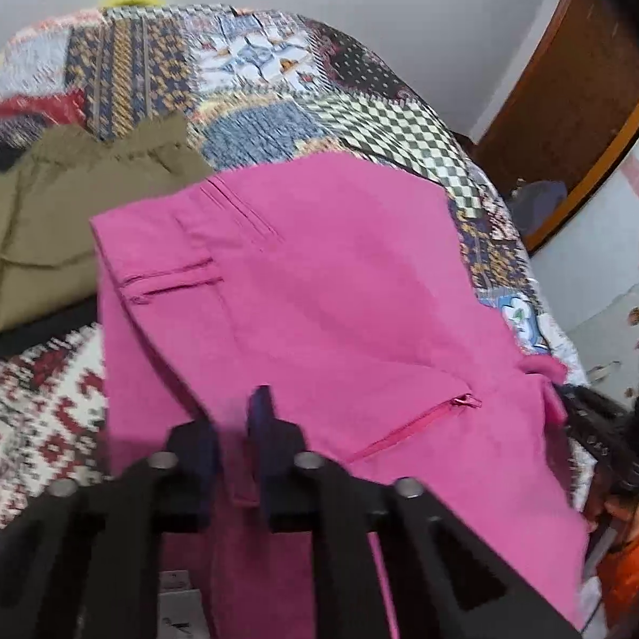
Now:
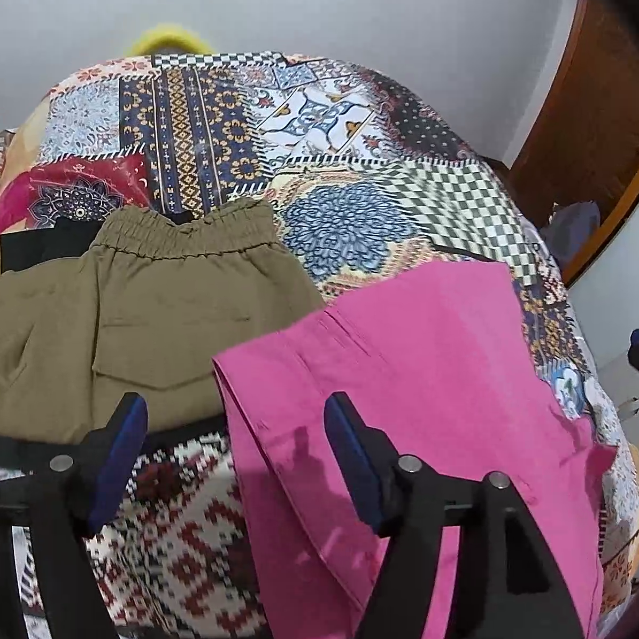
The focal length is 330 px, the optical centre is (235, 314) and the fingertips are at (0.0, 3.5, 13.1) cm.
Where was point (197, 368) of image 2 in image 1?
[89, 245]
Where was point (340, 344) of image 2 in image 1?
[219, 207]
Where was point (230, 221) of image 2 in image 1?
[145, 129]
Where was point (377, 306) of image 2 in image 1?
[264, 175]
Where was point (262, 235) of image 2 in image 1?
[171, 138]
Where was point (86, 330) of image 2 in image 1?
[2, 227]
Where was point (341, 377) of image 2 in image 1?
[214, 231]
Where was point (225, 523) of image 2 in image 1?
[97, 396]
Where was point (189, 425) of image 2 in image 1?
[79, 304]
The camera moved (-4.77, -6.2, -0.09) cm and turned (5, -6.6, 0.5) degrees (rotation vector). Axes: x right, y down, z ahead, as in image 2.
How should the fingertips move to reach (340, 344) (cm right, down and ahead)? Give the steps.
Match in image 1: (219, 207)
Lens distortion: small
Corrected for the turn = (219, 207) rotated by (-5, 6.6, -0.5) degrees = (256, 238)
Disparity in y = 238 − 344 = -106 px
Pixels from centre = 238 − 314 = -76 px
Depth = (focal length × move down − pixels from centre × move ahead) ÷ disparity = (330 × (-6.2) − (-76) × (-0.09)) ÷ (-106) = (-2046 − 6.84) ÷ (-106) = -2052.84 ÷ (-106) = 19.4 cm
Right of the camera ≈ 6.4 cm
Down from the camera ≈ 1.8 cm
Offset = (right, down, depth) − fingertips = (6.4, 1.8, 19.4) − (0.0, 3.5, 13.1) = (6.4, -1.7, 6.3) cm
Between the fingers? no
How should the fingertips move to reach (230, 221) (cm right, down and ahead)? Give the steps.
Match in image 1: (145, 129)
Lens distortion: too large to triangulate
Depth ≈ 28.1 cm
Right of the camera ≈ -0.5 cm
Down from the camera ≈ -8.2 cm
Offset = (right, down, depth) − fingertips = (-0.5, -8.2, 28.1) − (0.0, 3.5, 13.1) = (-0.5, -11.7, 15.0) cm
Between the fingers? no
